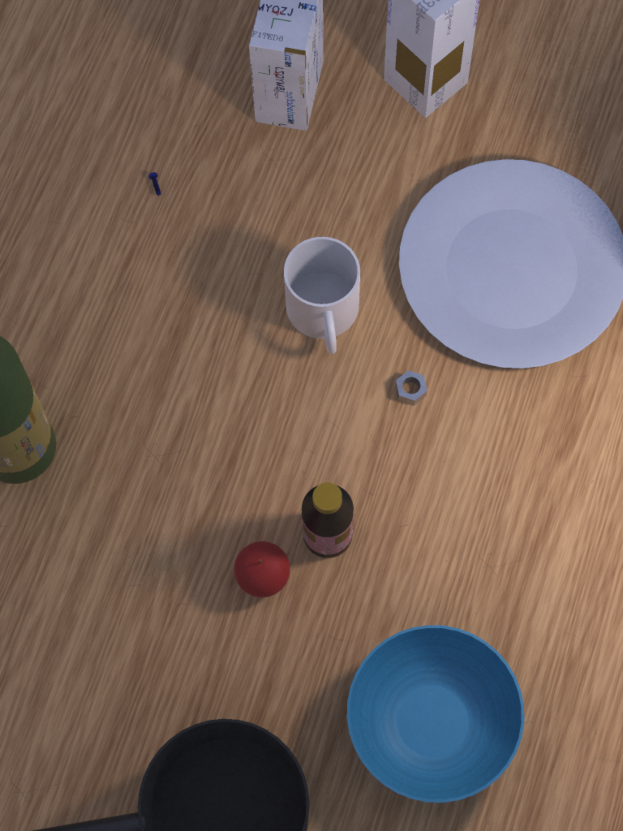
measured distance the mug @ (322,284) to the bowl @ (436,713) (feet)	1.7
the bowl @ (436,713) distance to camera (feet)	5.9
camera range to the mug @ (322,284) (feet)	6.5
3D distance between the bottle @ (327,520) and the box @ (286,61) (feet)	1.7
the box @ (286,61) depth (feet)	6.2
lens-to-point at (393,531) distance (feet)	6.2
